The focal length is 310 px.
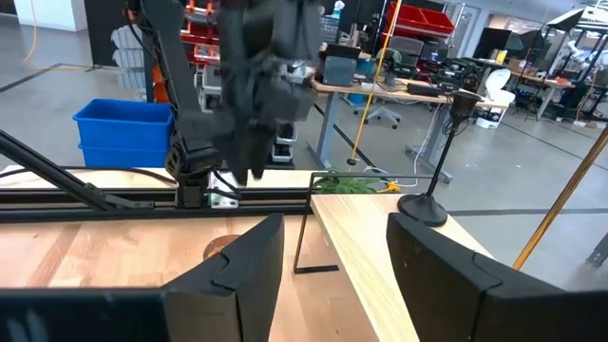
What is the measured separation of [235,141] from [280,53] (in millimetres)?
117

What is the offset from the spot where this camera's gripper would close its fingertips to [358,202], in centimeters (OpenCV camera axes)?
(6.4, 2.5, 32.3)

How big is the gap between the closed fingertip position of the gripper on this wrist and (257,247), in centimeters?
3.9

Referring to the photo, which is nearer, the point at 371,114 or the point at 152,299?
the point at 152,299

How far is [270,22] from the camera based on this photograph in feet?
0.99

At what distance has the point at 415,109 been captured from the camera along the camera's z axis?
5024 mm

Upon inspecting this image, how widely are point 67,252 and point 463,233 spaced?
22.40 inches

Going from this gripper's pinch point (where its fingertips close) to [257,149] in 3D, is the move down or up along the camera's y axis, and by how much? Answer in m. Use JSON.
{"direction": "up", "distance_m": 0.047}

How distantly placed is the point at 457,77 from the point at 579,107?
14.332 feet

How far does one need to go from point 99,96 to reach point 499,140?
5.17 m

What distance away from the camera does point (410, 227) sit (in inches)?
3.56

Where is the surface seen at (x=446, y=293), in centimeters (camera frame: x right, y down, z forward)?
(3.2, 2.7, 6.9)

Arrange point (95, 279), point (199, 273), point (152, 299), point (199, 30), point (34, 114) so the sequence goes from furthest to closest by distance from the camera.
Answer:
1. point (34, 114)
2. point (199, 30)
3. point (95, 279)
4. point (199, 273)
5. point (152, 299)

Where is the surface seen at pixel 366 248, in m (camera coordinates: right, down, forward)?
(0.069, 0.087, 0.349)

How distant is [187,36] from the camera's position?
1.91 metres

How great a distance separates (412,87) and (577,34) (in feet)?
15.17

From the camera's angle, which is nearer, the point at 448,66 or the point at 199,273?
the point at 199,273

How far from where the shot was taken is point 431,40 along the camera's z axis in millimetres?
4400

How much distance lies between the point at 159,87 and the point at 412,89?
202.6cm

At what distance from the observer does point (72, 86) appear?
3.52 m

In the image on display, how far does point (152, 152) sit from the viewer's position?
2.03 m

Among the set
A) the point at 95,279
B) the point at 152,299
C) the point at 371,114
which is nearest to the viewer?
the point at 152,299

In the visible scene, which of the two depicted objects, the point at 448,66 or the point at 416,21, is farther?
the point at 416,21

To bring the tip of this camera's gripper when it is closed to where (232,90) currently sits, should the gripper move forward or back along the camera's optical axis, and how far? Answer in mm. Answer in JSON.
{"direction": "forward", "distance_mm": 253}

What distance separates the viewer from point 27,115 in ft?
8.98

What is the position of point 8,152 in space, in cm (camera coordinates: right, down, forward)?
(-42.3, -2.8, 43.2)

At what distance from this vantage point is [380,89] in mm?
2289
